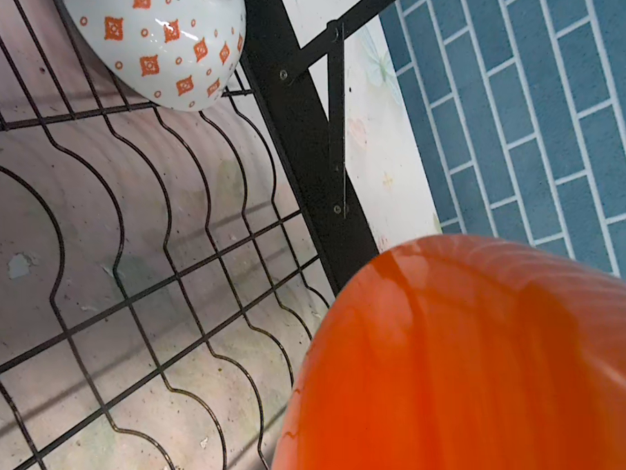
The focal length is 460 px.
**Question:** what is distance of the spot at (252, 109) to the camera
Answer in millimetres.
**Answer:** 373 mm.

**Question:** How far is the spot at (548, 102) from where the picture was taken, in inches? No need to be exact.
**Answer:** 25 in from the camera.

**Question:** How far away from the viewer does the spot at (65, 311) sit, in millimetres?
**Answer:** That's 224 mm.

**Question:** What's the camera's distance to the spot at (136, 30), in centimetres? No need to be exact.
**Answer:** The camera is 26 cm from the spot at (136, 30).

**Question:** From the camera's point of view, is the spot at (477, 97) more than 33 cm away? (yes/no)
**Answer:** Yes.

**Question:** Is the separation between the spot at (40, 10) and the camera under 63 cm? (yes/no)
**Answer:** Yes.

